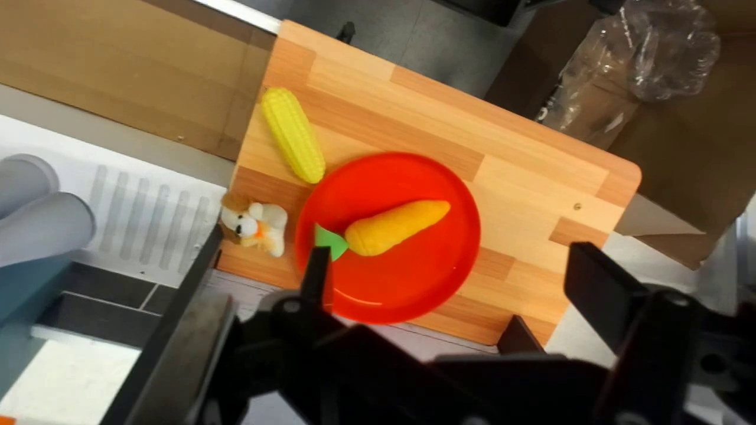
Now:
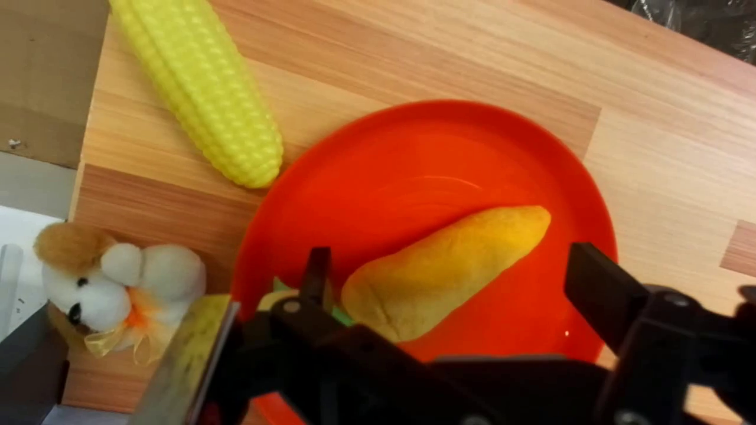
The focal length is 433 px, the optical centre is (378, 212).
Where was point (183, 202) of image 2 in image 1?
[278, 185]
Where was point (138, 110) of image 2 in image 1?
[263, 143]
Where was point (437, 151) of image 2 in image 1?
[397, 171]
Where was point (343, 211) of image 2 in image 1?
[350, 195]
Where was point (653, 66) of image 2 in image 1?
[514, 136]
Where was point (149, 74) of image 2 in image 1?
[274, 135]
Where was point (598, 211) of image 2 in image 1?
[472, 206]
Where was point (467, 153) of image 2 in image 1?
[412, 173]
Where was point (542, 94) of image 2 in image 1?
[453, 146]
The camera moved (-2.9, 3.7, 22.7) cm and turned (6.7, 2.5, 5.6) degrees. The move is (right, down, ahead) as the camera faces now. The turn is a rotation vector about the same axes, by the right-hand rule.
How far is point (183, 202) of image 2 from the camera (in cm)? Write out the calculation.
Same point in image 1: (278, 185)
Lens distortion: small
Corrected for the turn = (278, 185) rotated by (-6.7, -2.5, -5.6) degrees = (258, 247)
Disparity in x = 258 - 183 = 75 px
Pixels from centre = 258 - 378 = -120 px
Depth = (focal length × move right - pixels from centre × move ahead) / disparity = (433 × (-2.9) - (-120) × 22.7) / 75 = (-1255.7 - (-2724)) / 75 = 1468.3 / 75 = 19.6 cm
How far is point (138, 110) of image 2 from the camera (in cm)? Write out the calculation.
Same point in image 1: (263, 143)
Lens distortion: small
Corrected for the turn = (263, 143) rotated by (-6.7, -2.5, -5.6) degrees = (240, 206)
Disparity in x = 240 - 138 = 102 px
Pixels from centre = 240 - 378 = -138 px
Depth = (focal length × move right - pixels from centre × move ahead) / disparity = (433 × (-2.9) - (-138) × 22.7) / 102 = (-1255.7 - (-3132.6)) / 102 = 1876.9 / 102 = 18.4 cm
